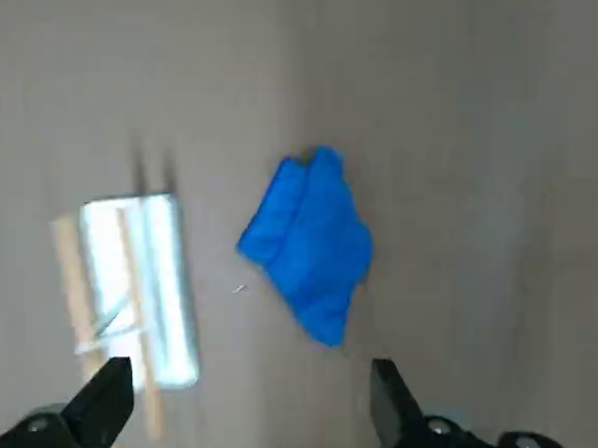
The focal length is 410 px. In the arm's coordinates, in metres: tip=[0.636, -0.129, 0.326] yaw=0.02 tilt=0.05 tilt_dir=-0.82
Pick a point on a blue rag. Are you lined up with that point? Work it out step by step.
Blue rag: at (305, 234)
Going straight down, the gripper lands at: (264, 231)
Gap right in the picture ~ 0.048 m
Gap up in the picture ~ -0.003 m
Picture right, in the arm's axes = (cos(yaw), sin(yaw)) = (cos(0.02), sin(0.02)) = (1.000, 0.020)
Picture up, in the arm's axes = (-sin(yaw), cos(yaw)) = (-0.020, 1.000)
Move = gap right * picture right + gap up * picture up = 0.048 * (1.000, 0.020) + (-0.003) * (-0.020, 1.000) = (0.048, -0.002) m
New position = tip + move = (0.636, -0.129) + (0.048, -0.002) = (0.684, -0.131) m
Distance to move = sqrt(0.048**2 + (-0.002)**2) = 0.048 m
Lined up (within 0.02 m)? 0.048 >= 0.02, so no
